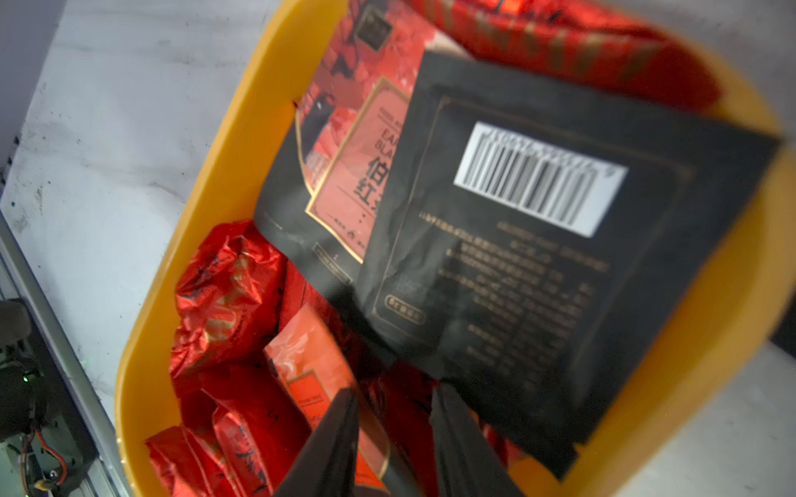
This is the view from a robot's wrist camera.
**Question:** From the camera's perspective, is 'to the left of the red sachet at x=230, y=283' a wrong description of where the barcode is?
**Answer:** yes

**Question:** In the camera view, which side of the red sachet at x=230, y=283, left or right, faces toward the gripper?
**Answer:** right

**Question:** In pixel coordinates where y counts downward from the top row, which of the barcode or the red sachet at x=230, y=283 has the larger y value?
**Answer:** the red sachet

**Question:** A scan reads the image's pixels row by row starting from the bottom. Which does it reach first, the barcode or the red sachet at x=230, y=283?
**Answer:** the red sachet

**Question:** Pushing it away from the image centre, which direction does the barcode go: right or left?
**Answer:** right

